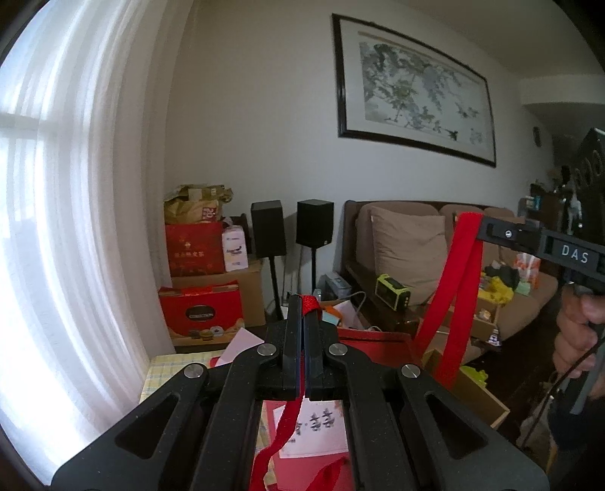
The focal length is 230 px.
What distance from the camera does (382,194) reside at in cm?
139.1

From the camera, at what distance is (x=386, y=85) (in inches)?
47.84

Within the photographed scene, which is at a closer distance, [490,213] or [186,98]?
[186,98]

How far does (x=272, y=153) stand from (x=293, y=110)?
0.285 m

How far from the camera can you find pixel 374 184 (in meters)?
1.365

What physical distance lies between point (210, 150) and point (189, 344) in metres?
0.935

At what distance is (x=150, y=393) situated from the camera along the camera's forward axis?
1.230ft

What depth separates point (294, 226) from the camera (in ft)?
4.337

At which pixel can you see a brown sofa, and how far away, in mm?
(408, 249), 1128 mm

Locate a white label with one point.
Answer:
(318, 423)

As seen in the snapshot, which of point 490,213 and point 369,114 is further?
point 490,213

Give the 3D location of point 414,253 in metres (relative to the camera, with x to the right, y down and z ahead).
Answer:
(0.602, 0.057, 1.130)

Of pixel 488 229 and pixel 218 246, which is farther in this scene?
pixel 218 246

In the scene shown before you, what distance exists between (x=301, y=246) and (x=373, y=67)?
1.283 meters

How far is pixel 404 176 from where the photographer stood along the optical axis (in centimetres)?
139.4

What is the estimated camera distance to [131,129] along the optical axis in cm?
45.0

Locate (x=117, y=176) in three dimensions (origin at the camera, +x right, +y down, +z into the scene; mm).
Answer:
(-457, -164, 431)

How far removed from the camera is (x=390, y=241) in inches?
44.34

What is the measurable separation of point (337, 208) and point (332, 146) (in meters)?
0.367

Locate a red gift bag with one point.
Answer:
(373, 338)
